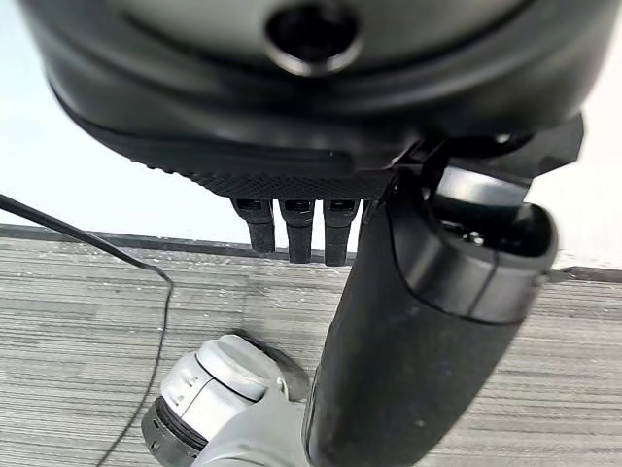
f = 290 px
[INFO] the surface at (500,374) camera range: 574 millimeters
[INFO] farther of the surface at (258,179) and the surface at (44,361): the surface at (44,361)
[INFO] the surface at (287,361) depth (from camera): 550 millimeters
